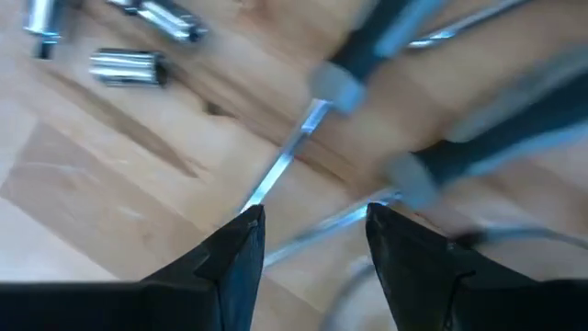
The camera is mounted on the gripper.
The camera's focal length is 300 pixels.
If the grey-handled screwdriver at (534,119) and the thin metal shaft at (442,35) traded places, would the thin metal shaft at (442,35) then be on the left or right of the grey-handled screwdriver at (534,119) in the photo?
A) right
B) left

A

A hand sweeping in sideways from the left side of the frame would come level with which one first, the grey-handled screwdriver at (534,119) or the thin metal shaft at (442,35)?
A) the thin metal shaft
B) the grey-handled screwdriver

A

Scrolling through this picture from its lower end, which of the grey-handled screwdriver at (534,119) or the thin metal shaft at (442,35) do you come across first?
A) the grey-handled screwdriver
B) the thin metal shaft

A

